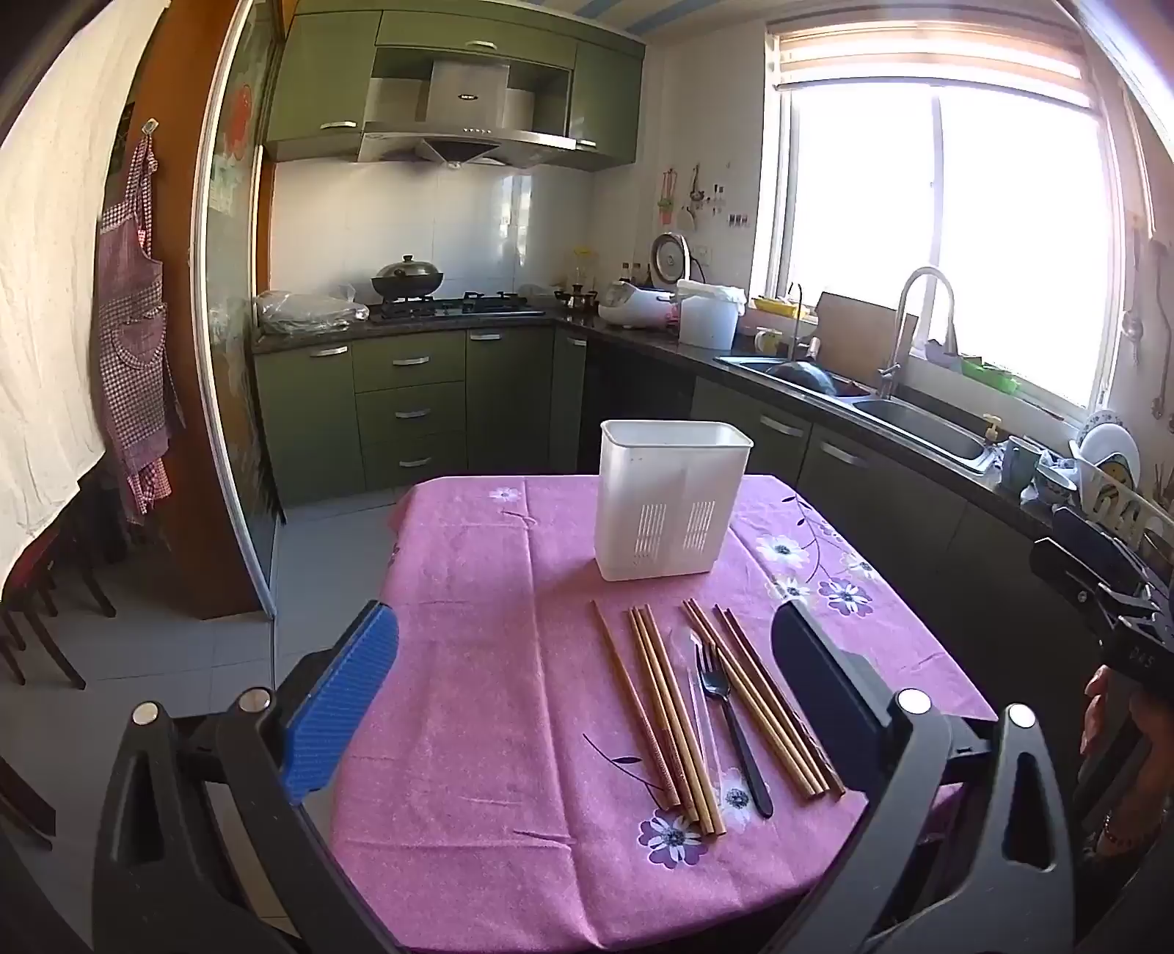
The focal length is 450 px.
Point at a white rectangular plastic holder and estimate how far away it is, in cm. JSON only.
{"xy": [670, 478], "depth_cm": 41.0}
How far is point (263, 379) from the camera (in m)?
1.353
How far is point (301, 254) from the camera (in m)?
1.613
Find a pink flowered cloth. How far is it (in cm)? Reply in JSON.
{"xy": [499, 816], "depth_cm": 23.0}
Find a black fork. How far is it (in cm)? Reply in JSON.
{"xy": [715, 684], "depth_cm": 34.1}
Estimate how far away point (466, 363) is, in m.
1.773
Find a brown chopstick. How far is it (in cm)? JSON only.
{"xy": [621, 674], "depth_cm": 35.1}
